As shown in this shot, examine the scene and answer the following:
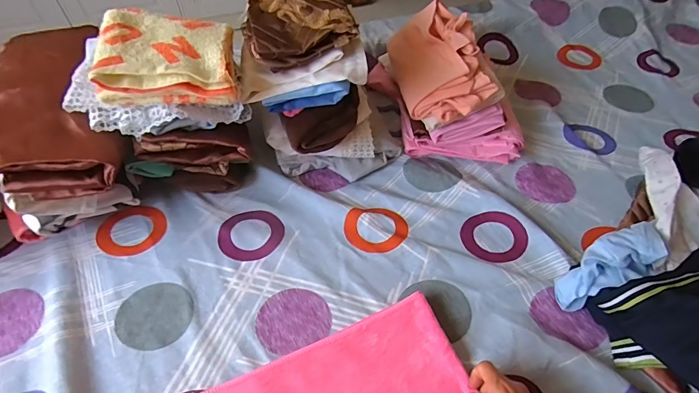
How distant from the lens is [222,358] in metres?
0.502

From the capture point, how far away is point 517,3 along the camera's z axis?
92.7 centimetres

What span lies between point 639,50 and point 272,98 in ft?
2.730

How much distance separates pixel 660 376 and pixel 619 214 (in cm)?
25.2

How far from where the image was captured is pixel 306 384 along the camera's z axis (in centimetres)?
46.9

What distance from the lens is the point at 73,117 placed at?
514mm

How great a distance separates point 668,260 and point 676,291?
0.329 ft

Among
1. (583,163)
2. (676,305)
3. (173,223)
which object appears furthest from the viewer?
(583,163)

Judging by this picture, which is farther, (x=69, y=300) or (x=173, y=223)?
(x=173, y=223)

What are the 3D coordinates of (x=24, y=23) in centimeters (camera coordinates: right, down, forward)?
(-102.9, -54.6, 136.0)

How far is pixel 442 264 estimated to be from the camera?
577mm

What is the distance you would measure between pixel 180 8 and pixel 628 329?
1.559m

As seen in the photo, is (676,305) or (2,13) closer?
(676,305)

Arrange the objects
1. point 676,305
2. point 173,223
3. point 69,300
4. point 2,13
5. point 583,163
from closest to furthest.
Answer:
point 676,305, point 69,300, point 173,223, point 583,163, point 2,13

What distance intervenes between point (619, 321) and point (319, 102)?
0.480 metres

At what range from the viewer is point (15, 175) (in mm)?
489

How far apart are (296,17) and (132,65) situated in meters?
0.210

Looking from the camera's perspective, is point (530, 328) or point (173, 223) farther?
point (173, 223)

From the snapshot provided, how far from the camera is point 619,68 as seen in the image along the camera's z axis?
85.6 cm

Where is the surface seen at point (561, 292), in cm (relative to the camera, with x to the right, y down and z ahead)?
(28.2, 12.8, 52.5)

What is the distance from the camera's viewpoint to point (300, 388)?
1.528 ft

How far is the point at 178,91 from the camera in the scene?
503 millimetres

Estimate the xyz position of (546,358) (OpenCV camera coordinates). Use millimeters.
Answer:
(243, 200, 484)
